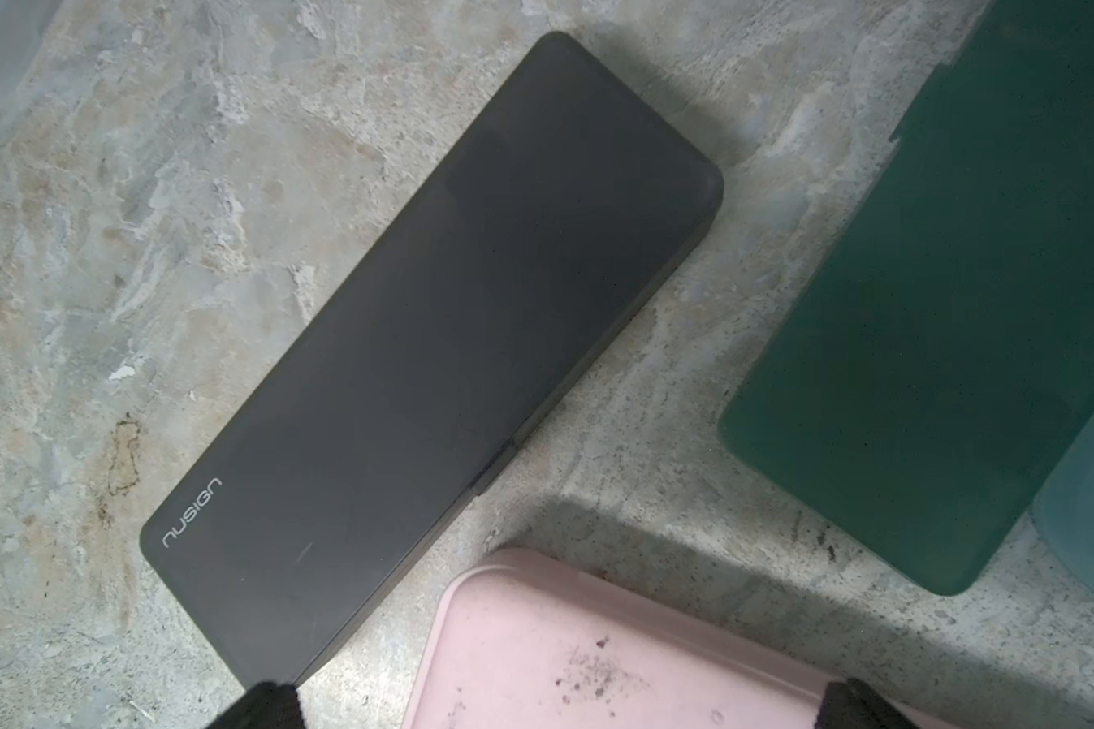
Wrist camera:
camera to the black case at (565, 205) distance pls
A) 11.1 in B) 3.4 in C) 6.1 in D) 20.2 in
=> C
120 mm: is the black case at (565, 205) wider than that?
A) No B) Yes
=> A
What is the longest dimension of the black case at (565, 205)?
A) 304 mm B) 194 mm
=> B
